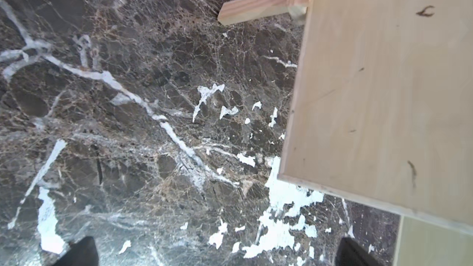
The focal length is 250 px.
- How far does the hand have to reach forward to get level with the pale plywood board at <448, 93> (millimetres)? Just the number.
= 40
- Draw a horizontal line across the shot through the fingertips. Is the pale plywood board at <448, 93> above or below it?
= above
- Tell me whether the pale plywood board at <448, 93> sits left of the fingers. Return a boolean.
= false
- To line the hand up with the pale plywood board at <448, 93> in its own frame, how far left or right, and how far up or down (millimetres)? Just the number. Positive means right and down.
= 105, -43
